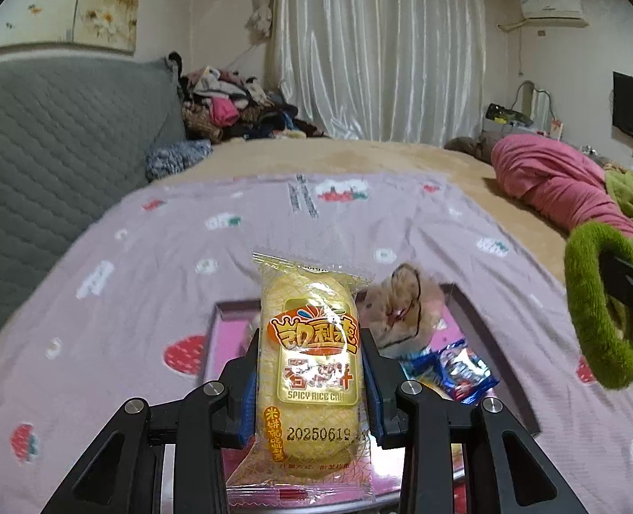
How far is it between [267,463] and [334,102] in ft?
8.113

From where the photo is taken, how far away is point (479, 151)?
1284 mm

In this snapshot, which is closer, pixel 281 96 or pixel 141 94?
pixel 141 94

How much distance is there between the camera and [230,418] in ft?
0.219

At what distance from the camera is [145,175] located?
0.898 m

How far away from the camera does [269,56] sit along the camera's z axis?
6.355 ft

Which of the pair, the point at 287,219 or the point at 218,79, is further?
the point at 218,79

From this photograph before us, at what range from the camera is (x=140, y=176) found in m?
0.863

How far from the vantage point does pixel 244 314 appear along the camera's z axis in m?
0.309

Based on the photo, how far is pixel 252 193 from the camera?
632 millimetres

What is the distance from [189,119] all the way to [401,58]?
1.957m

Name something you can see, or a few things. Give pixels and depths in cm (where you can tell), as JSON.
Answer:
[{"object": "shallow pink-lined tray", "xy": [476, 338], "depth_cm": 27.6}, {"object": "blue snack wrapper", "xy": [452, 371], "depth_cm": 22.5}, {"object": "fluffy beige hair tie", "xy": [402, 311]}, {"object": "scrunchie", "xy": [593, 307]}, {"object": "yellow rice cracker packet", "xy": [308, 360], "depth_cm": 8.8}]

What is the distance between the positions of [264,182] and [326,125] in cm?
171.3

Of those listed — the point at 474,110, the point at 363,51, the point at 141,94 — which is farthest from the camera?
the point at 474,110

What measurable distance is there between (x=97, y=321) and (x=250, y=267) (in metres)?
0.245

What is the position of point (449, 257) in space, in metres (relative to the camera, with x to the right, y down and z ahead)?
(0.215, 0.000, 0.408)

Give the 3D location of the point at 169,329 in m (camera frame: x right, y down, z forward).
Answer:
(-0.180, 0.088, 0.293)

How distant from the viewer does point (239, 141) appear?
1409 mm
